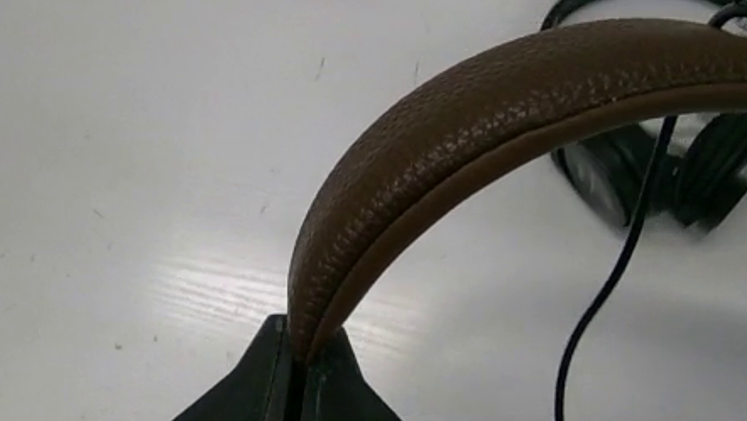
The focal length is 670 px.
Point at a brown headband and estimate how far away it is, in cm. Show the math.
Pixel: (543, 92)
Endpoints: (292, 258), (731, 36)
Size in pixels = sqrt((731 - 292)^2 + (258 - 36)^2) = 492 px
Actual size: about 7.7 cm
Depth = focal length * actual size / size in pixels = 670 * 7.7 / 492 = 10.5 cm
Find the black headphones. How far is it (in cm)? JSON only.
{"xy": [708, 176], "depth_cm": 33.7}
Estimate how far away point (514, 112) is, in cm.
9.6
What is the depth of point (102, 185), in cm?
45.5
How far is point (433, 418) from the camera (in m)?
0.397
